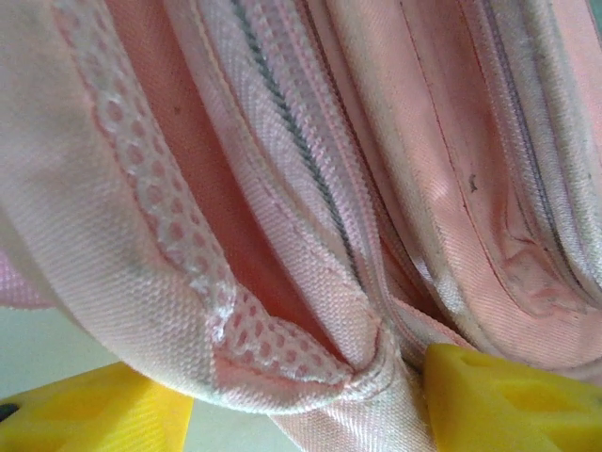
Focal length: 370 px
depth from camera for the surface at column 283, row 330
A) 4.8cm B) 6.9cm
B
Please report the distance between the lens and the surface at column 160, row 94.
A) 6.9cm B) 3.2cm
A
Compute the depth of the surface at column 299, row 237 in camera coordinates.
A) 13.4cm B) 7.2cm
B
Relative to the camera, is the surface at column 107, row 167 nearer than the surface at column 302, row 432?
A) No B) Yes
B
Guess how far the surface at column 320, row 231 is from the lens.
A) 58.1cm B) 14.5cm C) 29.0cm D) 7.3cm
D
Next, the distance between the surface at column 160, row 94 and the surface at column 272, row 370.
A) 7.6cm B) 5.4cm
B
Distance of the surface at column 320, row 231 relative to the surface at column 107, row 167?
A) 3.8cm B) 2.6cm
A
